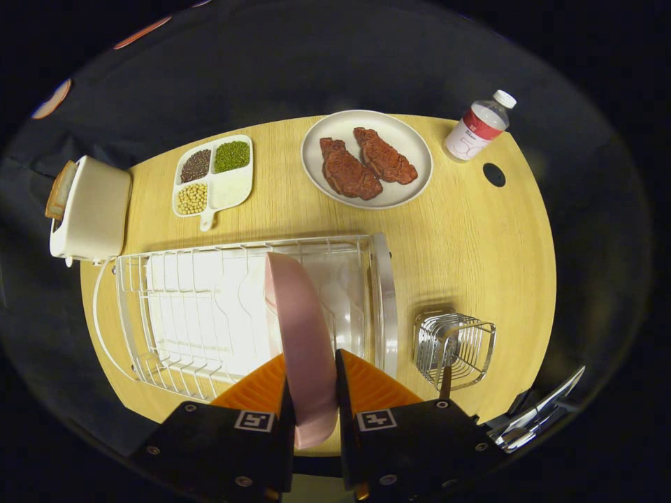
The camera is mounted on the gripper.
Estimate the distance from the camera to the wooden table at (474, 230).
31.6 centimeters
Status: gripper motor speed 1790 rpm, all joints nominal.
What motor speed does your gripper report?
1790 rpm.
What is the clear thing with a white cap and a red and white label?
A bottle.
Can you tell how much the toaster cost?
No, I can't tell its price from what I see.
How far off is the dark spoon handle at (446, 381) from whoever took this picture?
20.3 centimeters
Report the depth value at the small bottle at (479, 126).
22.1 centimeters
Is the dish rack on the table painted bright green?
No, the dish rack is white, not green.
